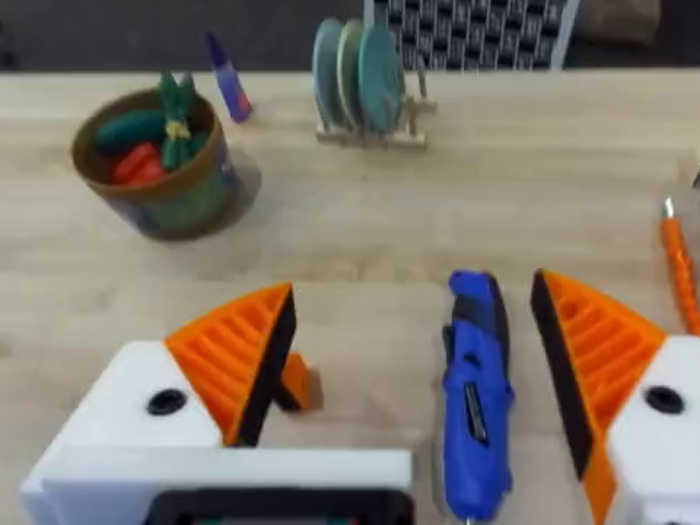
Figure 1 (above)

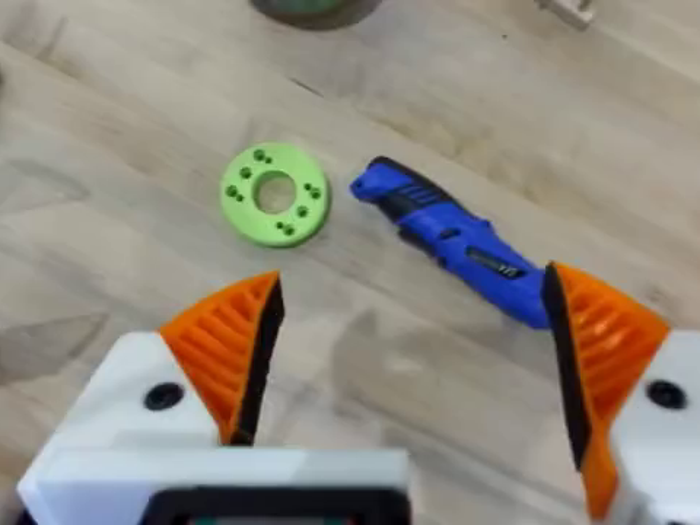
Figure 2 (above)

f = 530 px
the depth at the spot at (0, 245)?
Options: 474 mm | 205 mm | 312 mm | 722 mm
474 mm
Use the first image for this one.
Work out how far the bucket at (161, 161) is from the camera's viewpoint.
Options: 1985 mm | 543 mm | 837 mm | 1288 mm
543 mm
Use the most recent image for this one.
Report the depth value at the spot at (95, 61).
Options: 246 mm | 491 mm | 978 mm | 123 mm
491 mm
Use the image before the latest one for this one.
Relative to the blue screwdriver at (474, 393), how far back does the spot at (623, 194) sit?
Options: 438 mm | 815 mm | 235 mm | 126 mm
126 mm
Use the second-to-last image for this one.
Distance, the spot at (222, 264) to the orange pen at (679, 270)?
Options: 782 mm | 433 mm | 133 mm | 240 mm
433 mm
